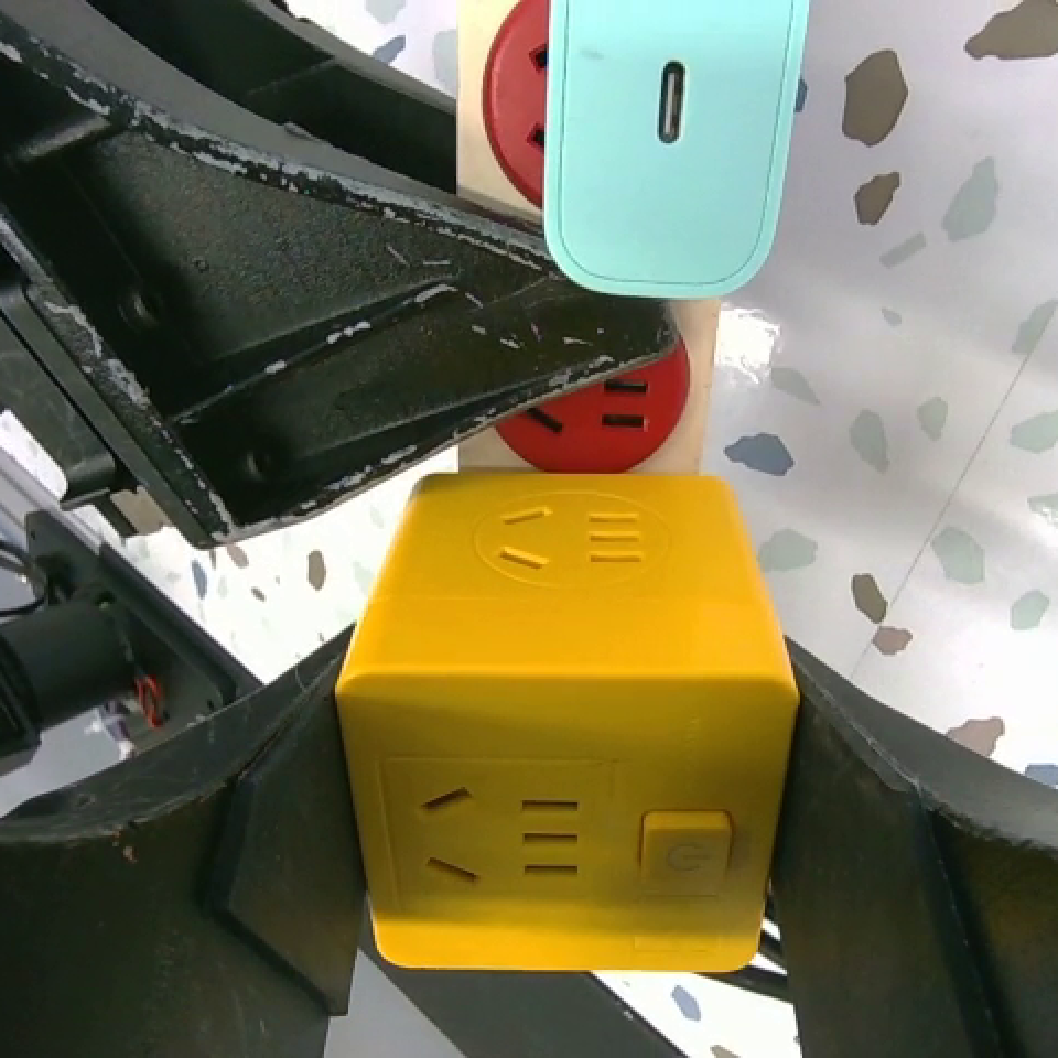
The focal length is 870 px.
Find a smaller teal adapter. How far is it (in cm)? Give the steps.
Location: (673, 98)
Opposite edges: (547, 143), (787, 151)
Size in pixels = √((787 − 547)² + (151 − 143)²) = 240 px
Real size ≈ 2.7 cm
Depth = focal length × real size ÷ size in pixels = 870 × 2.7 ÷ 240 = 9.8 cm
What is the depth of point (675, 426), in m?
0.15
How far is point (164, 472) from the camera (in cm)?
13.3
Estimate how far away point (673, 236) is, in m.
0.10
